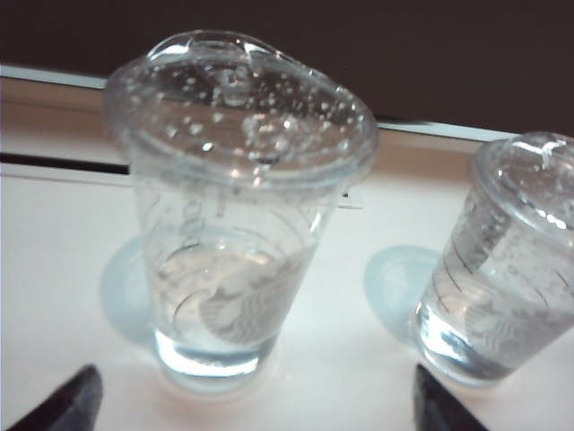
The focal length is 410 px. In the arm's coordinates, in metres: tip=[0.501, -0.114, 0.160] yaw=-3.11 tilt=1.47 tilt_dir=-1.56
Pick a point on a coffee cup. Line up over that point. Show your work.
Coffee cup: at (235, 224)
Spot straight below the gripper: below the picture
Gap right in the picture: about -0.011 m
Gap up in the picture: about 0.052 m
Picture right, in the arm's axes = (cos(yaw), sin(yaw)) = (cos(-3.11), sin(-3.11)) = (-1.000, -0.032)
Picture up, in the arm's axes = (-sin(yaw), cos(yaw)) = (0.032, -1.000)
Move = gap right * picture right + gap up * picture up = -0.011 * (-1.000, -0.032) + 0.052 * (0.032, -1.000) = (0.013, -0.052) m
Goal = tip + move = (0.501, -0.114) + (0.013, -0.052) = (0.514, -0.166) m
Distance to move = sqrt(0.013^2 + (-0.052)^2) = 0.054 m
Already lined up (within 0.02 m)? 0.054 >= 0.02, so no
